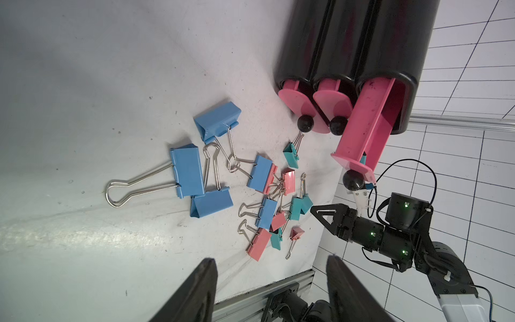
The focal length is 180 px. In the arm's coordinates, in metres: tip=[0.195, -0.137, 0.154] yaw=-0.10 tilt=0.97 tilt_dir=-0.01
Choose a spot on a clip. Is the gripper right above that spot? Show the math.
Clip: pixel (185, 162)
Going straight down, the gripper lands at: (144, 185)
Gap right in the picture ≈ 0.037 m
Gap up in the picture ≈ 0.011 m
Picture right, in the arm's axes = (cos(yaw), sin(yaw)) = (cos(-0.10), sin(-0.10)) = (0.995, -0.100)
Picture up, in the arm's axes = (-sin(yaw), cos(yaw)) = (0.100, 0.995)
Move = gap right * picture right + gap up * picture up = 0.037 * (0.995, -0.100) + 0.011 * (0.100, 0.995) = (0.038, 0.007) m
Goal = tip + move = (0.195, -0.137) + (0.038, 0.007) = (0.233, -0.130) m
Length of the move = sqrt(0.038^2 + 0.007^2) = 0.039 m
Lined up (within 0.02 m)? 0.039 >= 0.02, so no
